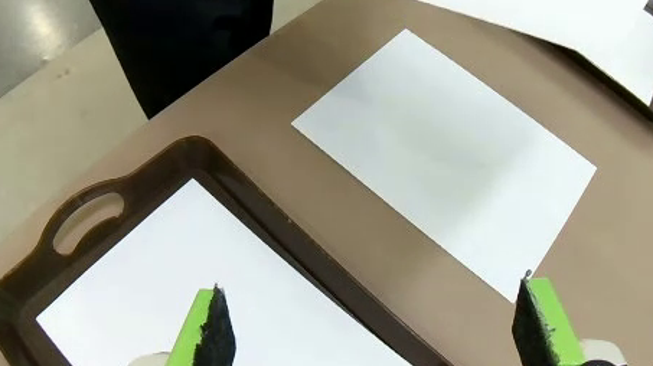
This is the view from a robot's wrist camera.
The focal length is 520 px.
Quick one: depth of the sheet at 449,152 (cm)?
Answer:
Looks like 56.4 centimeters.
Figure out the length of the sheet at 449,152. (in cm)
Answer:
Probably 29.3 centimeters.
